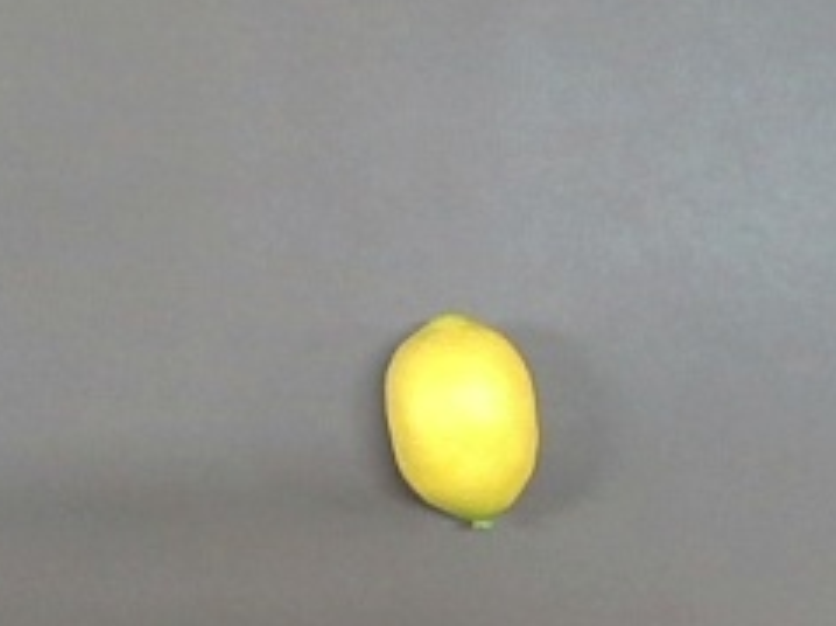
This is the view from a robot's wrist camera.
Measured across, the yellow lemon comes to 0.060 metres.
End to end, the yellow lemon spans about 0.085 metres.
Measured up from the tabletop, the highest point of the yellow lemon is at 0.052 metres.
